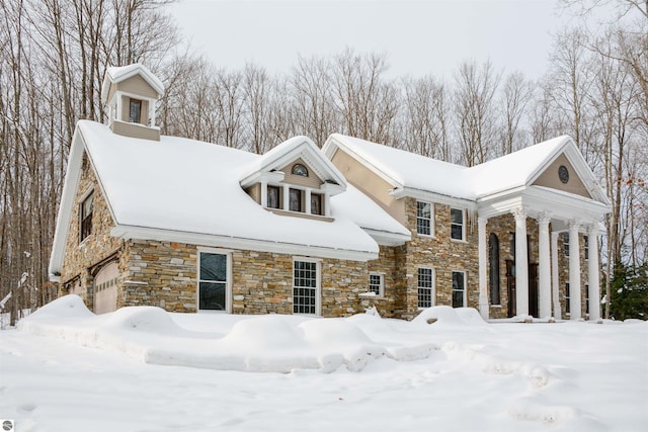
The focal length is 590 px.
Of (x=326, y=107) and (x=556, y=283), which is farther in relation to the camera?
(x=326, y=107)

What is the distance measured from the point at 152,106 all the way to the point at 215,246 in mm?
6732

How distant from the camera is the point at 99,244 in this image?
16.1m

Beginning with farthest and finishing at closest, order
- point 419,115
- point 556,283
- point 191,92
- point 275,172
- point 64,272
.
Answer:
point 419,115, point 191,92, point 556,283, point 64,272, point 275,172

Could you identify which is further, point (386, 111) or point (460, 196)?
point (386, 111)

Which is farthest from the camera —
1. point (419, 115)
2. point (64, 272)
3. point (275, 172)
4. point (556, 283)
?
point (419, 115)

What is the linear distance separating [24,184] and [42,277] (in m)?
6.11

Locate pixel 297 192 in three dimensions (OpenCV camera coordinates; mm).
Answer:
(-816, -708, 17875)

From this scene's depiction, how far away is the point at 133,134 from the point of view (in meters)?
18.3

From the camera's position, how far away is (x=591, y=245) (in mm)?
23656

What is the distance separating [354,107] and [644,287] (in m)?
17.6

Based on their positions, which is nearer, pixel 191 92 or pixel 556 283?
pixel 556 283

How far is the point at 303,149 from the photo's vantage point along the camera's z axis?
17.4 metres

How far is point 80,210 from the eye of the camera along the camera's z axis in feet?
61.9

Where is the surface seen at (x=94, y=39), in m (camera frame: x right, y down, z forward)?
(-9.53, -7.32, 24.44)

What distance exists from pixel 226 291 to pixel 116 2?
53.5 feet

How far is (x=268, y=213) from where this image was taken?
16453 mm

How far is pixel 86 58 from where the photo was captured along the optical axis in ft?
82.6

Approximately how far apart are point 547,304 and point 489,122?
17.6 m

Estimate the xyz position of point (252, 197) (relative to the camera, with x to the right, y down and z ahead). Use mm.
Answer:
(-2079, -531, 17125)

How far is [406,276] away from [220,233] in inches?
321

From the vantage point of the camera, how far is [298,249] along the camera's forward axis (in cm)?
1591

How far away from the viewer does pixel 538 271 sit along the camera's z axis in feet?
81.5
